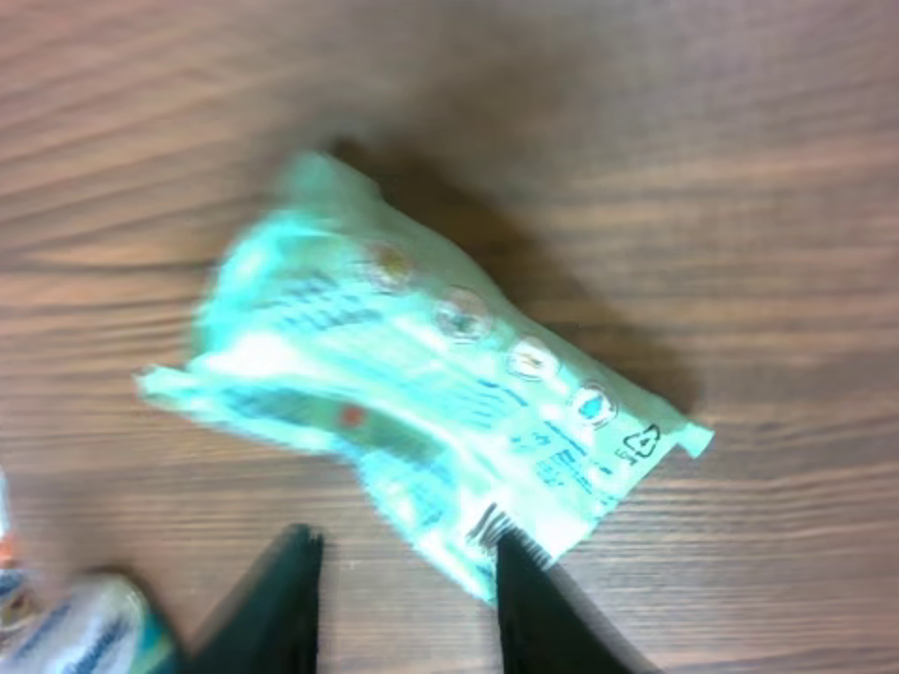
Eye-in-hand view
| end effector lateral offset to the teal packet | 0.3 cm to the left |
